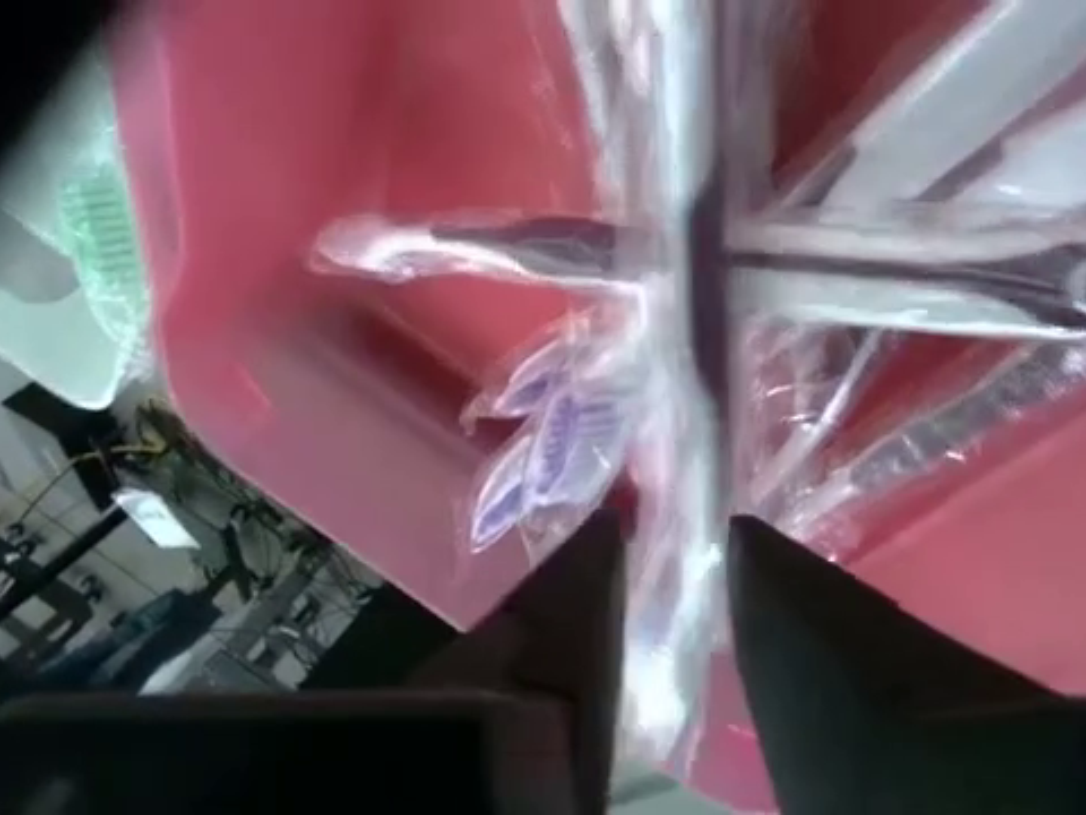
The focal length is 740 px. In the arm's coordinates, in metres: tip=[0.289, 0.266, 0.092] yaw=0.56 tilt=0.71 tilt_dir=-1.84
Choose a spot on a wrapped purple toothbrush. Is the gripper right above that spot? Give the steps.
Wrapped purple toothbrush: at (670, 340)
Where the gripper would land: (737, 451)
Error right in the picture ≈ -0.016 m
Error up in the picture ≈ 0.014 m
Picture right, in the arm's axes = (cos(yaw), sin(yaw)) = (cos(0.56), sin(0.56)) = (0.847, 0.531)
Picture up, in the arm's axes = (-sin(yaw), cos(yaw)) = (-0.531, 0.847)
Move = error right × picture right + error up × picture up = -0.016 × (0.847, 0.531) + 0.014 × (-0.531, 0.847) = (-0.021, 0.003) m
Target = tip + move = (0.289, 0.266) + (-0.021, 0.003) = (0.268, 0.269) m
Length of the move = √((-0.021)² + 0.003²) = 0.021 m
Lined up (within 0.02 m)? 0.021 ≥ 0.02, so no
